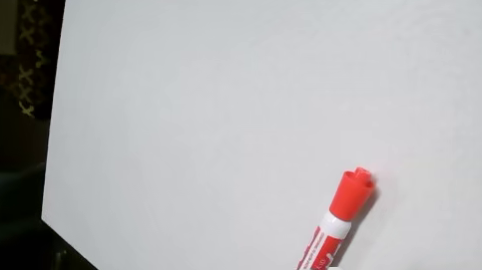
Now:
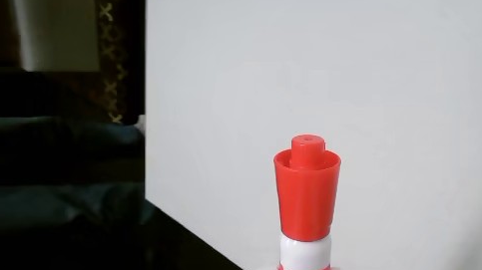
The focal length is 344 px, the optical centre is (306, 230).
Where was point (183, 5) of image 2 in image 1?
[107, 7]
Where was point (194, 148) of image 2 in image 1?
[106, 171]
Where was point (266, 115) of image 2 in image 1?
[196, 150]
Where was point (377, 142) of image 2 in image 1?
[319, 205]
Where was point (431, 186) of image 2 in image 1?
[372, 262]
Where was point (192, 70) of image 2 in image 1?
[111, 82]
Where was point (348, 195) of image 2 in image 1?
[282, 255]
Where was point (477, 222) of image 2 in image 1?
out of view
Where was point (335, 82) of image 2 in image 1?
[278, 130]
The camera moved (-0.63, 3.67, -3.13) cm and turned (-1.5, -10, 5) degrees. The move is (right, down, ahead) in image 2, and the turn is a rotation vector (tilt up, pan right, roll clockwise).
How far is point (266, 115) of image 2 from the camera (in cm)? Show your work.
Match in image 1: (196, 150)
Lens distortion: small
With the camera's turn undone = (196, 150) rotated by (1.5, 10, -5) degrees = (252, 151)
Disparity in y = 151 - 115 = 36 px
Pixels from centre = 151 - 230 = -79 px
Depth = (focal length × move down - pixels from centre × move ahead) / disparity = (344 × 3.67 - (-79) × (-3.13)) / 36 = (1262.48 - 247.27) / 36 = 1015.21 / 36 = 28.2 cm
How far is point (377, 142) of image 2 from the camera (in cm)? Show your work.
Match in image 1: (319, 205)
Lens distortion: small
With the camera's turn undone = (319, 205) rotated by (1.5, 10, -5) degrees = (377, 192)
Disparity in y = 192 - 142 = 50 px
Pixels from centre = 192 - 230 = -38 px
Depth = (focal length × move down - pixels from centre × move ahead) / disparity = (344 × 3.67 - (-38) × (-3.13)) / 50 = (1262.48 - 118.94) / 50 = 1143.54 / 50 = 22.9 cm
